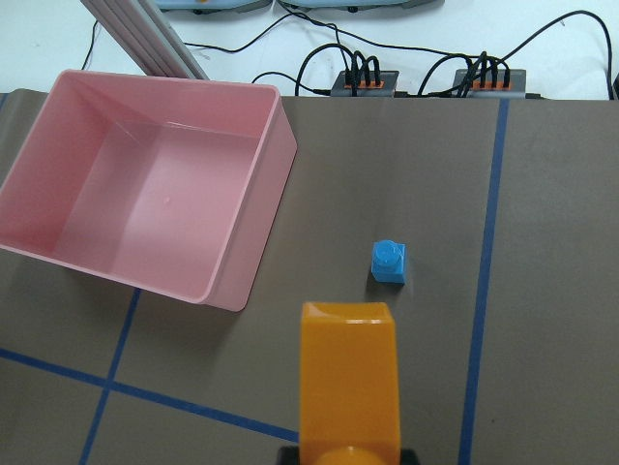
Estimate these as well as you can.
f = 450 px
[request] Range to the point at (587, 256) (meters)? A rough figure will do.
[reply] 0.43 m, roughly.
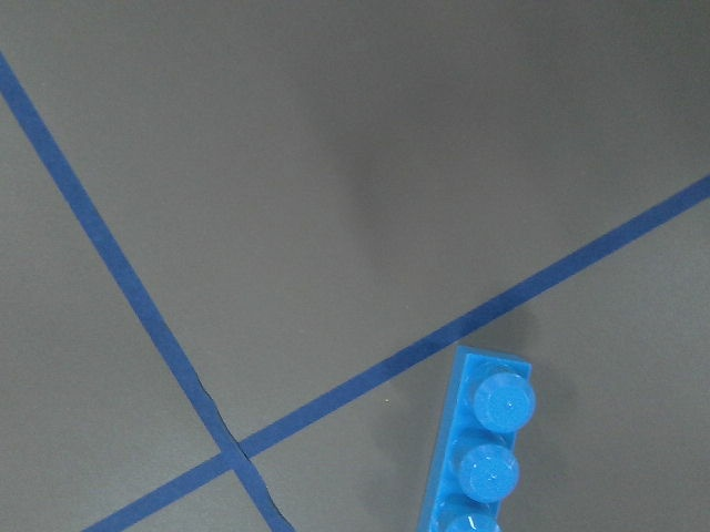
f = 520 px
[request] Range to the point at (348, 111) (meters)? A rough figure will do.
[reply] 0.24 m, roughly.
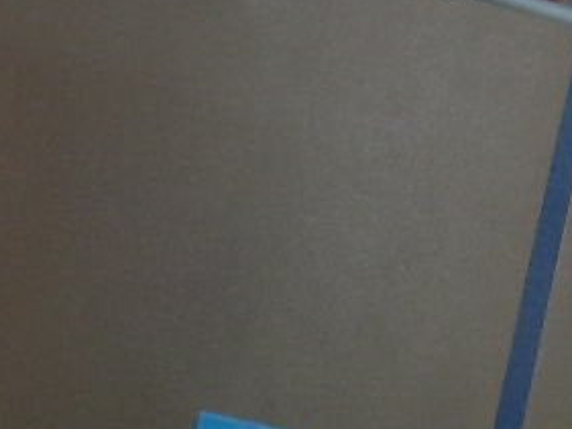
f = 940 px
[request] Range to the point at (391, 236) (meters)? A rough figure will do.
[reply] 0.37 m, roughly.
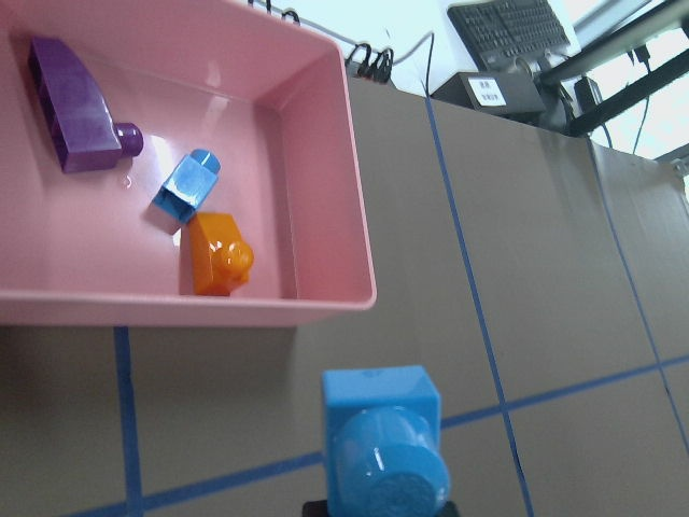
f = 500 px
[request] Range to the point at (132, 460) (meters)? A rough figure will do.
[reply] 0.34 m, roughly.
